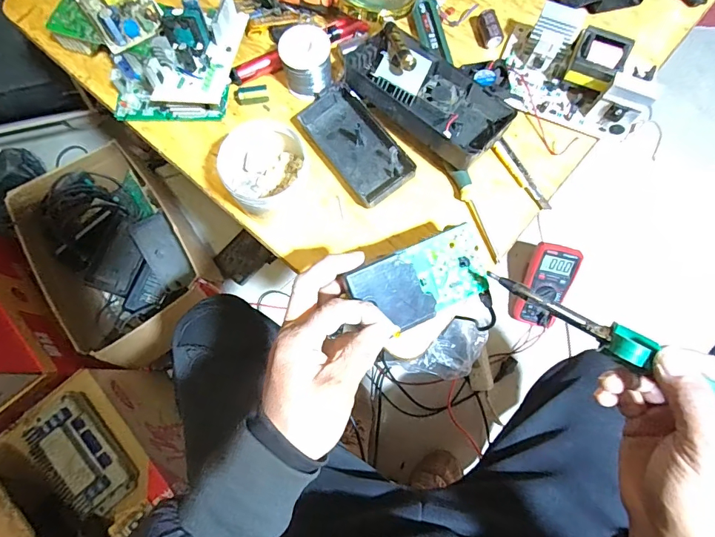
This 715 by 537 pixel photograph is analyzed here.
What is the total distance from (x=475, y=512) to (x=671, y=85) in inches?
45.83

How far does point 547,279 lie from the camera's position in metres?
0.863

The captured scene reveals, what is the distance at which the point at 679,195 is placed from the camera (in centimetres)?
104.8

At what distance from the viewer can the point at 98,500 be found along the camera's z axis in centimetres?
57.3

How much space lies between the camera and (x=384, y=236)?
420mm

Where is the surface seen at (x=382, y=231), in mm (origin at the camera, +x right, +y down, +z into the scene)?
(26, -37, 422)

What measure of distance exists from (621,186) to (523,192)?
864 millimetres

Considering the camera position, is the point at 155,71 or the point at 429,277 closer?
the point at 429,277

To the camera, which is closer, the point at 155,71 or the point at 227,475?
the point at 227,475

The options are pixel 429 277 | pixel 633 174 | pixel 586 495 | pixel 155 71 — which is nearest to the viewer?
pixel 429 277

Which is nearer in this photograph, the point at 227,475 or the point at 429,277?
the point at 227,475

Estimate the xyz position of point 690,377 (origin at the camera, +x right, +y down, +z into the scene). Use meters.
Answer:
(0.214, 0.070, 0.264)

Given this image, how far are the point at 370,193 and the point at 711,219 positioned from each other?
1051 mm

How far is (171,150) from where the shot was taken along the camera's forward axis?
0.457 meters

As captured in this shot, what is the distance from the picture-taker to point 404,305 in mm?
360

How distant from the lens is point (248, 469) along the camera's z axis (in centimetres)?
27.9

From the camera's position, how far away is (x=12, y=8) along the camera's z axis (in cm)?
50.1

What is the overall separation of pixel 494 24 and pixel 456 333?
1.851 ft

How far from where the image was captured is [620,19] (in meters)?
0.483

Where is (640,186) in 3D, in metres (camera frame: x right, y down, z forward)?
(0.743, -0.215, 1.080)

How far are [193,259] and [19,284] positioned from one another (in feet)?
1.070

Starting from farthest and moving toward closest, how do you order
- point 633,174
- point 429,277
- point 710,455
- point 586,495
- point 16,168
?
point 633,174
point 16,168
point 586,495
point 429,277
point 710,455

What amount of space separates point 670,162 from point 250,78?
110.2cm
